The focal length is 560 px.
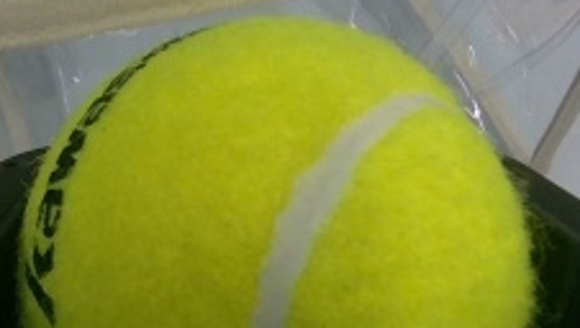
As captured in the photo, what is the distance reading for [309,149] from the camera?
0.058 m

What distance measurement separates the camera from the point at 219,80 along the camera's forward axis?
6.3cm

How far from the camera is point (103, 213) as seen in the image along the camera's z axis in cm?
5.9

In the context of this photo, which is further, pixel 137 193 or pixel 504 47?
pixel 504 47

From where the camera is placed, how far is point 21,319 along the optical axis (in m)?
0.069

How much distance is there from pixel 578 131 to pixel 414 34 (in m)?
0.103

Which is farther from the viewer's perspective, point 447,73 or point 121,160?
point 447,73

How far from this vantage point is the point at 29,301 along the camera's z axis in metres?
0.066

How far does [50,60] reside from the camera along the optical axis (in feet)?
1.071

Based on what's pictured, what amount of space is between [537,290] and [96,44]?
1.023ft

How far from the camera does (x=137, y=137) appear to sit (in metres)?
0.061

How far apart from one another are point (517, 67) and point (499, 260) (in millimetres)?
292

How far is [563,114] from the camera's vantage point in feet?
0.882

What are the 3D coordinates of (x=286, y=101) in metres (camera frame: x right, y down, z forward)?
(-0.001, -0.007, 0.062)

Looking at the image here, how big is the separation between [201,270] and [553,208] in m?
0.057

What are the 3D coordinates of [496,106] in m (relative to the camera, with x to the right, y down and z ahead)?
(0.110, -0.031, 0.323)

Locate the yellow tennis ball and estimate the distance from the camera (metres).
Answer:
[273,260], 0.054 metres
